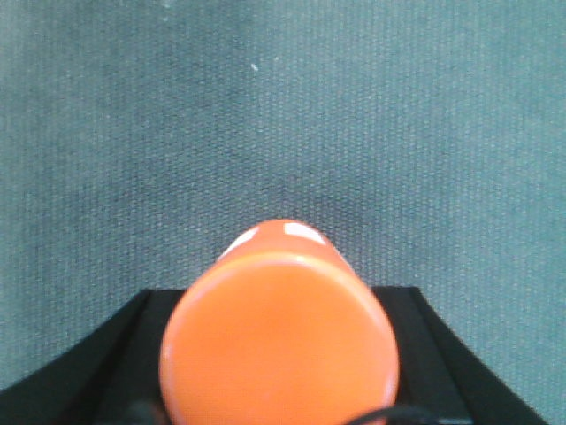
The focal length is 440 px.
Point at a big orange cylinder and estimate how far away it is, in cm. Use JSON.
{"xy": [278, 338], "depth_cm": 7.8}
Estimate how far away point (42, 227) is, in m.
0.17
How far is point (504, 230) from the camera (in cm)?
15.6
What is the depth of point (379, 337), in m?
0.08
